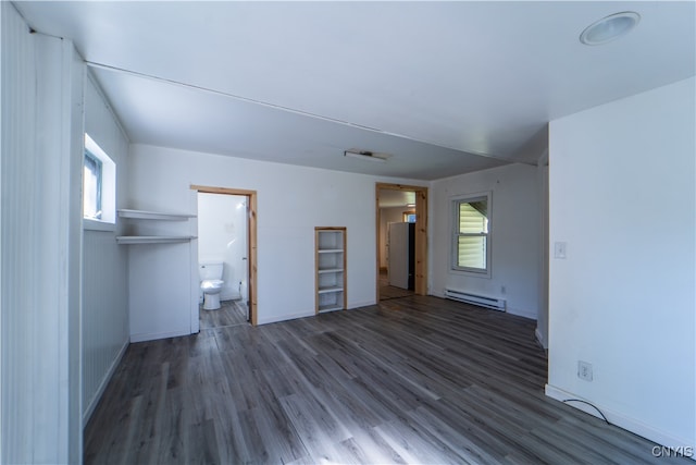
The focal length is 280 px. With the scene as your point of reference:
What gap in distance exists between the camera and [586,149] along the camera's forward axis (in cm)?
212

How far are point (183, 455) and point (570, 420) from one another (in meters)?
2.59

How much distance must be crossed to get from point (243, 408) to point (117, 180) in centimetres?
251

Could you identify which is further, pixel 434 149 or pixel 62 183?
pixel 434 149

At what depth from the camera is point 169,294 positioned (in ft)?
11.7

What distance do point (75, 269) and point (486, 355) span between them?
11.5 ft

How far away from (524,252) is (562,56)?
360cm

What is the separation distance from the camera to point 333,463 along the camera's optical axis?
1604 millimetres

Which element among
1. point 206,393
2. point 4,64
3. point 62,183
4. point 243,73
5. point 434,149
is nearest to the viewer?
point 4,64

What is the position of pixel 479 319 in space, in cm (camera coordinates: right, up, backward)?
(202, -134, -429)

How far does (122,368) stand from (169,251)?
1.39 meters

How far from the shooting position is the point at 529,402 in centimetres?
219

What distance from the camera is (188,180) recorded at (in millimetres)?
3680

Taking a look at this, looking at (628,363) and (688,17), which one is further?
(628,363)

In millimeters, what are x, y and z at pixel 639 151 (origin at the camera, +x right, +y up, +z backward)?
(1961, 541, -1870)

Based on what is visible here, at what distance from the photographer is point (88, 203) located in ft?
7.74

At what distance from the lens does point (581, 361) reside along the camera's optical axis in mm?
2135

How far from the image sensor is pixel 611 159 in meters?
1.99

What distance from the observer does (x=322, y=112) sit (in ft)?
7.41

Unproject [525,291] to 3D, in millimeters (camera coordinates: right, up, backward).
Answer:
(2819, -931, -4414)

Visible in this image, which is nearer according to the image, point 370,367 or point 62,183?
point 62,183

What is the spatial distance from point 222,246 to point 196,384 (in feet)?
11.3

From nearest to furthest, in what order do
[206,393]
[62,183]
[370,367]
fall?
1. [62,183]
2. [206,393]
3. [370,367]
